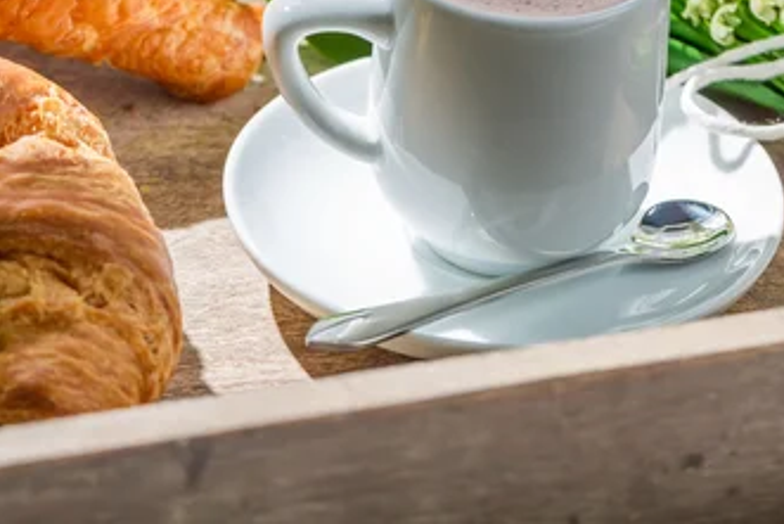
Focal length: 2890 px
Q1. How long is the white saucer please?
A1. 11.4 cm

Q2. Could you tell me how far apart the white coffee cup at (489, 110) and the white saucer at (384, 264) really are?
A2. 5.0 cm

